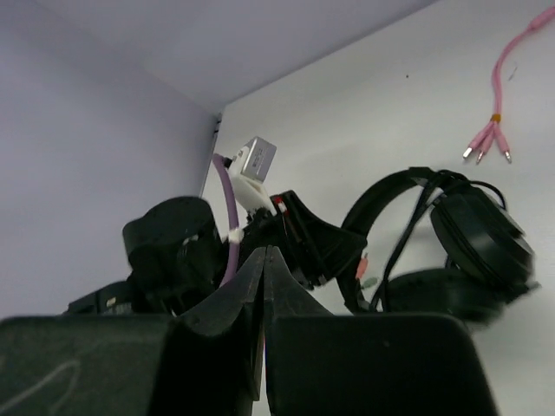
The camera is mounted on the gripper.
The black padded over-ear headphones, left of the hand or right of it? right
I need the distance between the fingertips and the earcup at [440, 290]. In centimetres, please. 17.7
